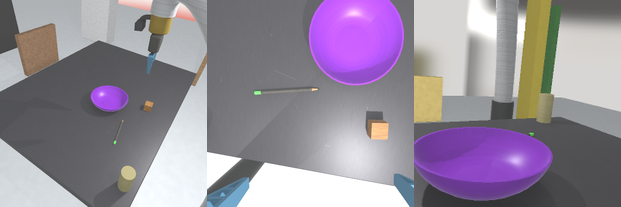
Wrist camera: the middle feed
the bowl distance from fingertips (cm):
33.2
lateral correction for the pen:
left
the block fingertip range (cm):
27.7
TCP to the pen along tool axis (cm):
27.7
